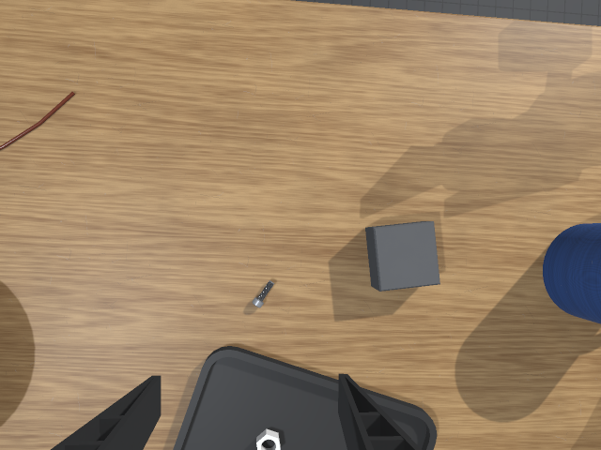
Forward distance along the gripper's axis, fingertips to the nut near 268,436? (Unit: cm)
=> 21.8 centimetres
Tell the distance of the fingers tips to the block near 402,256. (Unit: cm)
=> 23.9 centimetres
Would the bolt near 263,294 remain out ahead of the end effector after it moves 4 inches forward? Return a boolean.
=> true
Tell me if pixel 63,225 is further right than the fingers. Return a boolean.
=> false
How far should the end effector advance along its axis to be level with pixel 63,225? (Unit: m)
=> 0.235 metres
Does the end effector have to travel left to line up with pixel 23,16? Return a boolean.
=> true
